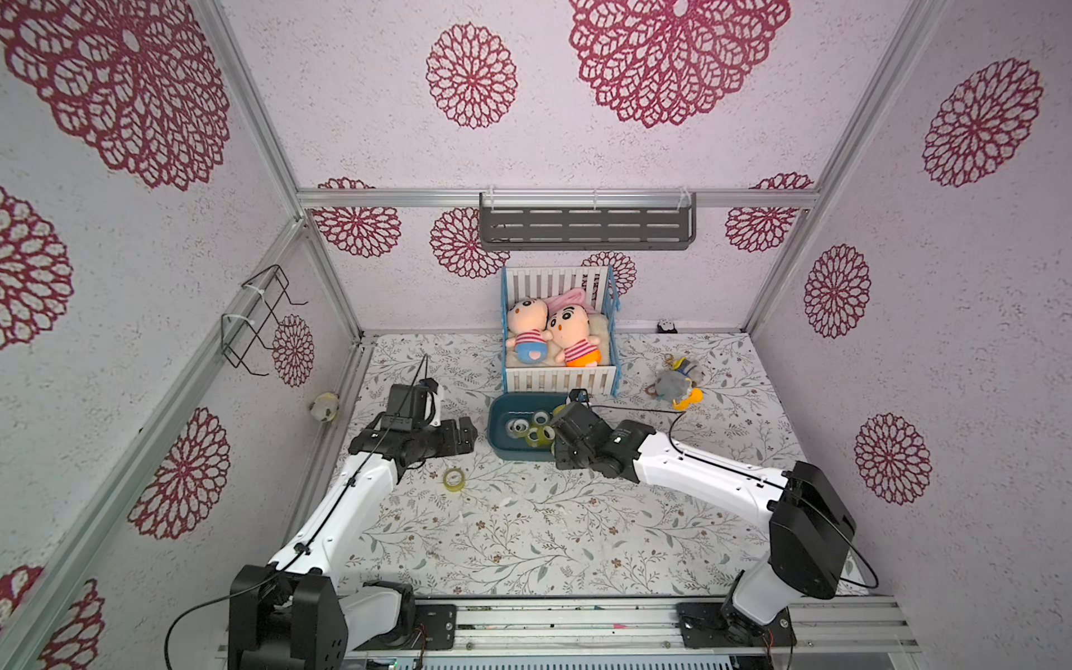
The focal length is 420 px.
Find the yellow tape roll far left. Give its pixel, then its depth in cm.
(454, 479), 94.5 cm
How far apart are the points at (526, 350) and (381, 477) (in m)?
0.58
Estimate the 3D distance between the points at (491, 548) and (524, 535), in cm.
7.3
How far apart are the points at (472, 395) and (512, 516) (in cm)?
34.0
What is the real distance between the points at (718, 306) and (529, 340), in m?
0.59
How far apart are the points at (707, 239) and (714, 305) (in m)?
0.23
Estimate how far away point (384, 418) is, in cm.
65.0
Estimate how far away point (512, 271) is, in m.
1.11
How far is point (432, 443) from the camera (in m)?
0.72
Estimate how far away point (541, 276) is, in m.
1.12
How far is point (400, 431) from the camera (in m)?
0.65
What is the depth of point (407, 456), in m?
0.60
